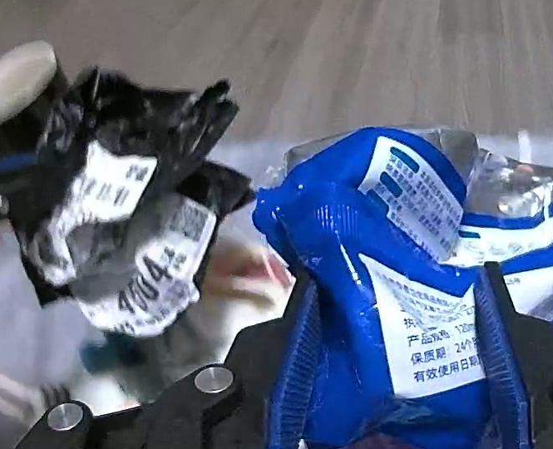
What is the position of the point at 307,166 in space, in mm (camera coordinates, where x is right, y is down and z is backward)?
(8, -15, -132)

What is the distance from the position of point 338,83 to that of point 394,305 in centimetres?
71.5

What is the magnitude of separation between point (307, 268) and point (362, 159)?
31 millimetres

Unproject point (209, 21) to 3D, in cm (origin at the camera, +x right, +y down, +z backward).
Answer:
(-15.5, -41.8, -101.9)

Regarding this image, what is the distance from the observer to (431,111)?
69.0 cm

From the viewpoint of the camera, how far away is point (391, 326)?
0.10 metres

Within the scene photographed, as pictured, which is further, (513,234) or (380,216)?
(513,234)

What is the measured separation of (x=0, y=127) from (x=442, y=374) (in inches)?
12.12

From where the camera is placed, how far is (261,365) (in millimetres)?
90

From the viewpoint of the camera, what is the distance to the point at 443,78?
2.389ft

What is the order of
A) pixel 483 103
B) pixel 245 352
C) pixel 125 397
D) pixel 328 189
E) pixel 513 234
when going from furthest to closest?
pixel 483 103, pixel 125 397, pixel 513 234, pixel 328 189, pixel 245 352

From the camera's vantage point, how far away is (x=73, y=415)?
0.08 metres

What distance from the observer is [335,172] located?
0.410 feet

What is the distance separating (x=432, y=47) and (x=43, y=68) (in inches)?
25.68

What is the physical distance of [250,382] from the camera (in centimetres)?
8.7

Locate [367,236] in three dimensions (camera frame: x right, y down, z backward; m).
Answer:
(0.021, 0.003, -0.117)

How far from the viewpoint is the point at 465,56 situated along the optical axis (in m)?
0.75

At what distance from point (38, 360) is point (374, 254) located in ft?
0.90

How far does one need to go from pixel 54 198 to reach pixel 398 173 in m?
0.13

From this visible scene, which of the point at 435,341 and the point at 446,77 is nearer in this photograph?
the point at 435,341

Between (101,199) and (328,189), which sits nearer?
(328,189)

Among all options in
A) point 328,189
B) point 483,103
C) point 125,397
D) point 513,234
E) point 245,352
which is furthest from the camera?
point 483,103

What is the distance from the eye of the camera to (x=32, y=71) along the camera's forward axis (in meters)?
0.34
